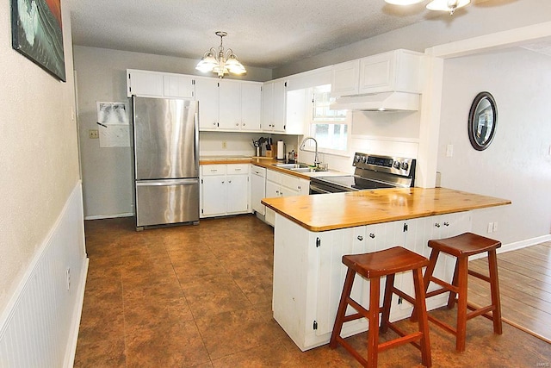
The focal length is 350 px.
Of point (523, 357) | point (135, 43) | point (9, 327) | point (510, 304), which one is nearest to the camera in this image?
point (9, 327)

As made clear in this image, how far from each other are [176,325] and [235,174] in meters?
2.96

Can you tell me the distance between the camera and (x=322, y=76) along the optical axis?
4035mm

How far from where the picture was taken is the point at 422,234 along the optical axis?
243 centimetres

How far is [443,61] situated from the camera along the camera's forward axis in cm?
311

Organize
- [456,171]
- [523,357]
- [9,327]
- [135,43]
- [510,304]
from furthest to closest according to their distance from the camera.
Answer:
[135,43], [456,171], [510,304], [523,357], [9,327]

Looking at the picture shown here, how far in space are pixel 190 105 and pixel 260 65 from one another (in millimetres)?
1743

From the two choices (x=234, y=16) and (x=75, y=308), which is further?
(x=234, y=16)

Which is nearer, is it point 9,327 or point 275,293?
point 9,327

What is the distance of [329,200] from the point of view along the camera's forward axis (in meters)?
2.51

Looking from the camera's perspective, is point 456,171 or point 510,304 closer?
point 510,304

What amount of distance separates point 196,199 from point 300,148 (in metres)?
1.62

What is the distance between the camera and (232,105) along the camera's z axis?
532 cm

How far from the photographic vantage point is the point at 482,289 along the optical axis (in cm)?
302

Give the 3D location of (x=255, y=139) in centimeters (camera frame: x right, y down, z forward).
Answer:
(-34, -76, 596)

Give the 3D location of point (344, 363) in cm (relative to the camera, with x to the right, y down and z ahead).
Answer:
(40, 104, 203)

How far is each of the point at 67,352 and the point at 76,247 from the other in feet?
3.05

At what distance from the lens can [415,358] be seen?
2090mm

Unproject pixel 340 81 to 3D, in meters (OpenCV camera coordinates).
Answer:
(0.65, -1.02, 3.49)

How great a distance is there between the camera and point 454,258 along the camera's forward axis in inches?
105

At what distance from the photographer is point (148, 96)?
4.72 meters

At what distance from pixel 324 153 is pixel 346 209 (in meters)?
2.37

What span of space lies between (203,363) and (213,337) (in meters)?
0.26
